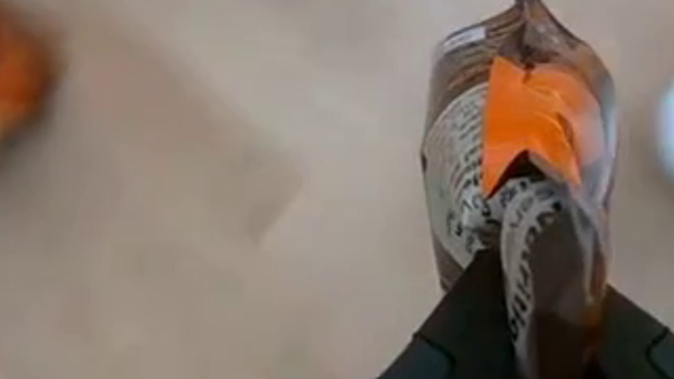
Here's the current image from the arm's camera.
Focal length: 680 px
Question: Say which is nearer to the lens: the brown pouch seen at (514, 182) or the spot at (24, 327).
Answer: the brown pouch seen at (514, 182)

Question: What margin of depth does the spot at (7, 203) have over the spot at (573, 342)? Roughly is fine.
Answer: 31 centimeters

Question: I need to know: is the spot at (165, 175) over 20 centimeters from the camera? Reply YES or NO.
Answer: YES

